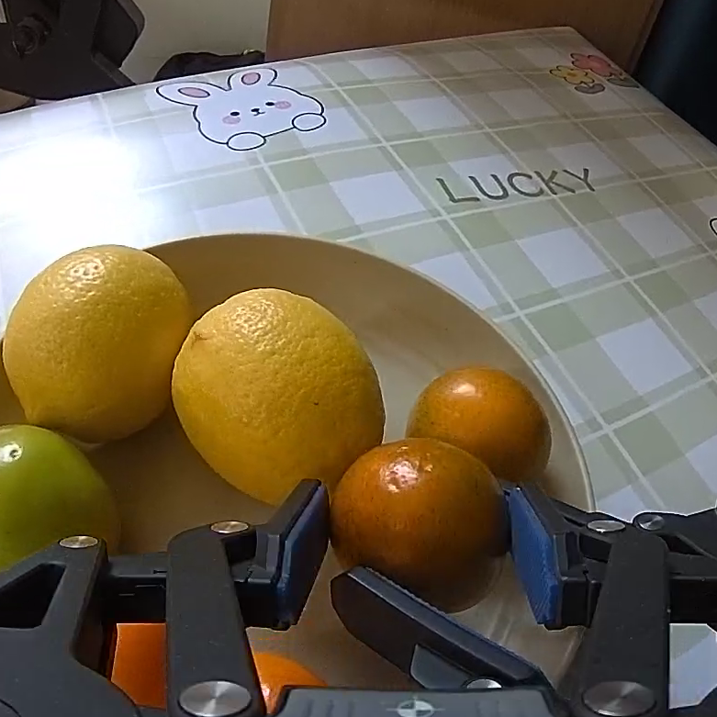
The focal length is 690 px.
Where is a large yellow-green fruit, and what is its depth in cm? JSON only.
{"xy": [274, 387], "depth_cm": 16.8}
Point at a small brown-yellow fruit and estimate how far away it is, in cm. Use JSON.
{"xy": [418, 511], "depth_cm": 14.0}
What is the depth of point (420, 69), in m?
0.410
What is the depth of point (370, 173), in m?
0.323
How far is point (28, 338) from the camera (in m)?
0.169
